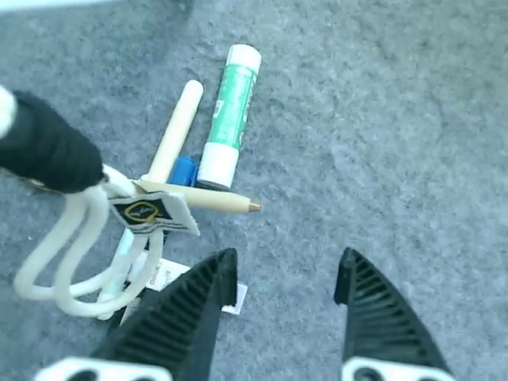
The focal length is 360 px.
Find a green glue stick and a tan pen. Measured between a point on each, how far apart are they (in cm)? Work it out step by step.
Green glue stick: at (221, 152), depth ≈ 19.8 cm
Tan pen: at (203, 198), depth ≈ 18.4 cm
Difference across the image ≈ 2.6 cm
Depth difference = 19.8 - 18.4 = 1.4 cm
Straight-line distance = √(difference across the image² + depth difference²) = √(2.6² + 1.4²) = 3.0 cm
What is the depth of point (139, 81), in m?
0.220
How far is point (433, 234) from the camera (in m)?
0.213
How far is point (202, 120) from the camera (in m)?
0.219
